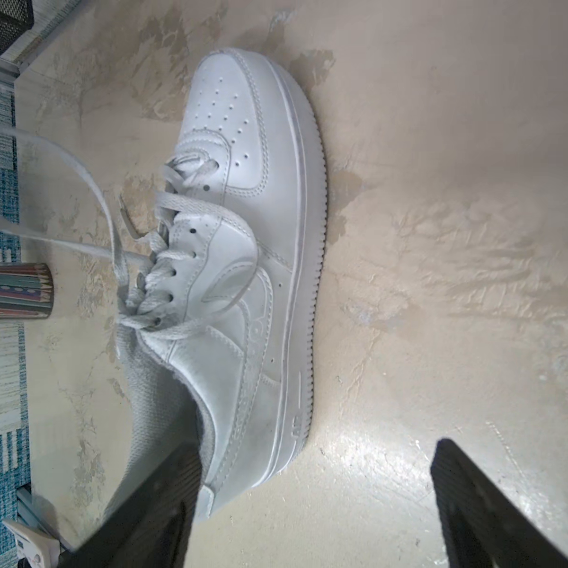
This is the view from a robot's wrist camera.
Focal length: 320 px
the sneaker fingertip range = 10.0cm
